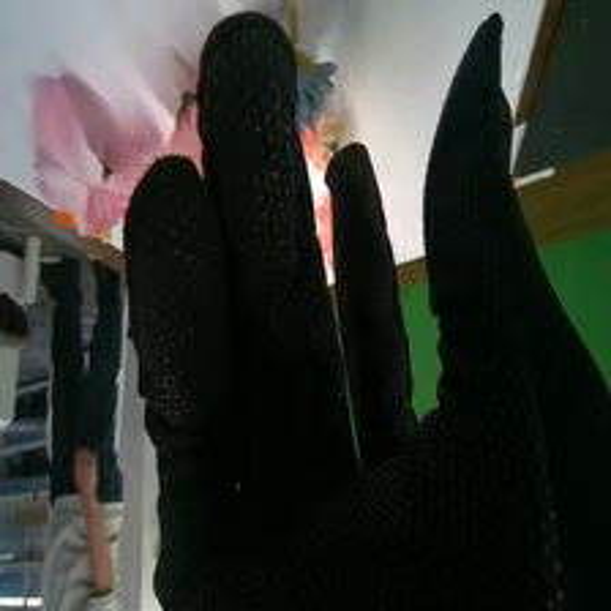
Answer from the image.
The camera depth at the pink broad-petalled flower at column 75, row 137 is 16.0 centimetres.
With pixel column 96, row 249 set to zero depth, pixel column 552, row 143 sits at -3.4 centimetres.
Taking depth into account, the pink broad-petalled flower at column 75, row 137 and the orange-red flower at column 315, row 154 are 13.0 centimetres apart.
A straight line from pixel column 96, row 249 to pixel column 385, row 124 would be 23.5 centimetres long.
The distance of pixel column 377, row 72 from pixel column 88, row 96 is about 15.0 centimetres.
